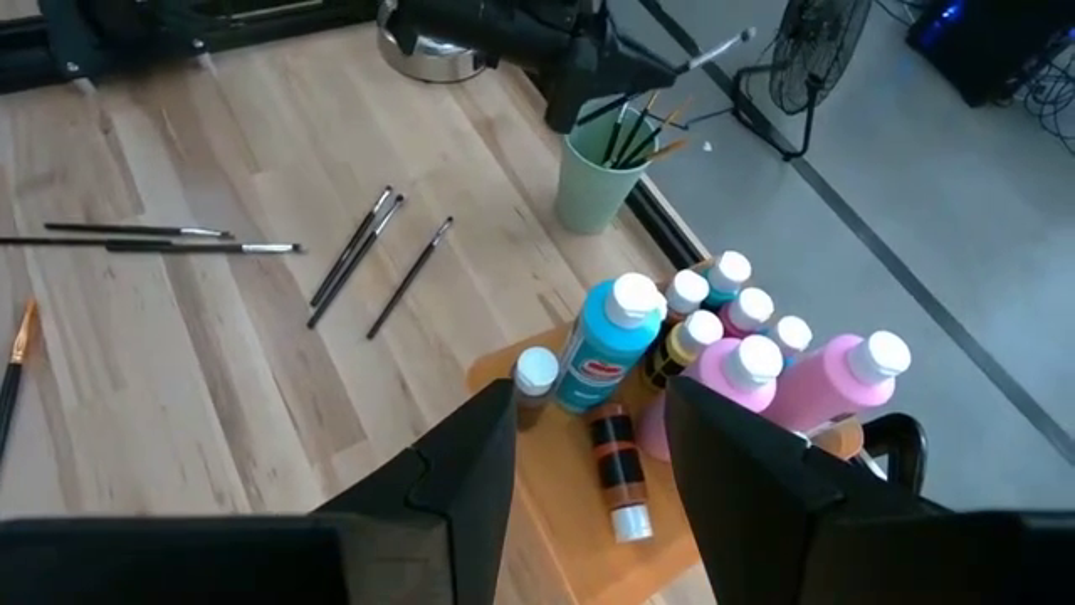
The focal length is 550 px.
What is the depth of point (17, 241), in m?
0.433
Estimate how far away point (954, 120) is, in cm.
212.6
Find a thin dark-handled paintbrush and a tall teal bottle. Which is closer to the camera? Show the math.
Thin dark-handled paintbrush: pixel (12, 377), depth ≈ 38.4 cm
Tall teal bottle: pixel (617, 326), depth ≈ 32.9 cm
Depths: 32.9 < 38.4
Closer to the camera: tall teal bottle
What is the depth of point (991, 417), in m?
1.485
